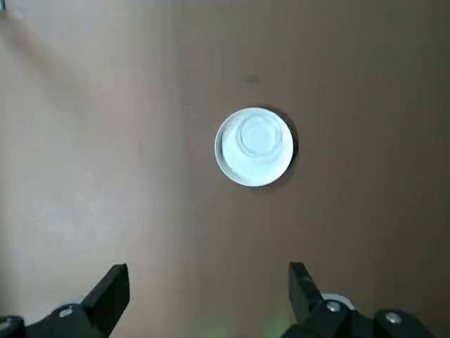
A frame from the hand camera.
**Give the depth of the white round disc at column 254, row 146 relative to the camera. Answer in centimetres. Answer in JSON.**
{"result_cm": 65.7}

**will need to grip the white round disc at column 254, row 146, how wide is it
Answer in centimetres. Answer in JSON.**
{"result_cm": 18.4}

